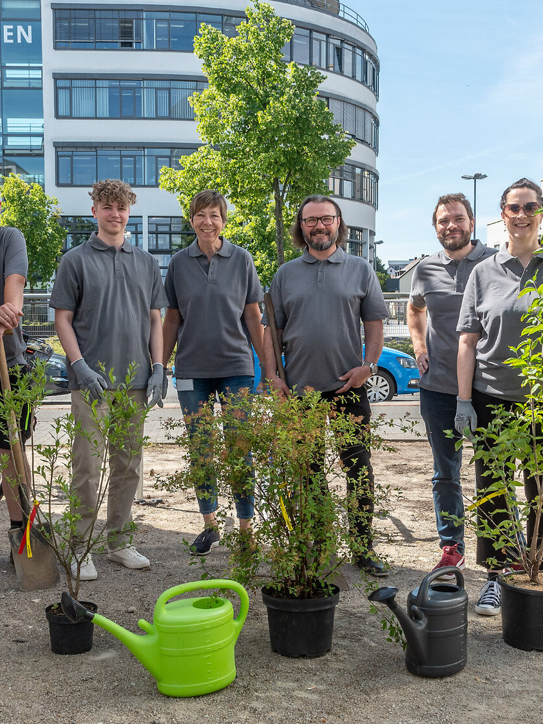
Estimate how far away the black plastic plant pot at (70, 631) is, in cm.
363.1
